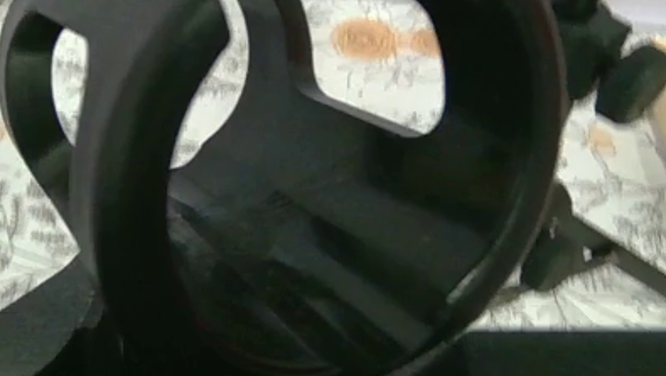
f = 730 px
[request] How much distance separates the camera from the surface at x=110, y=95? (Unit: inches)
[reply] About 2 in
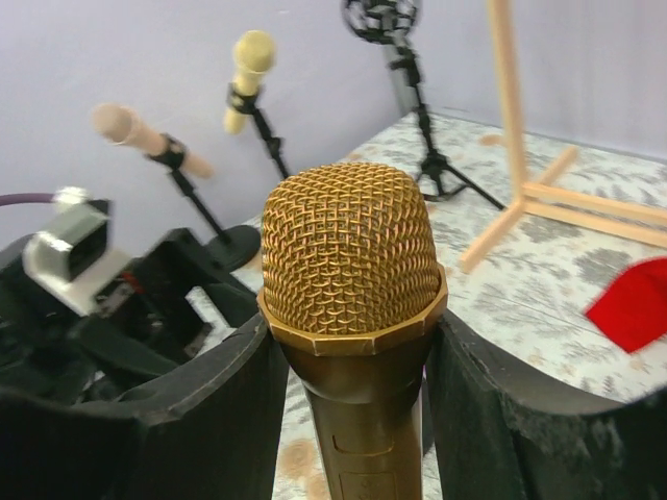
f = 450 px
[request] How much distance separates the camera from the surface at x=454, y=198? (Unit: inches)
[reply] About 26 in
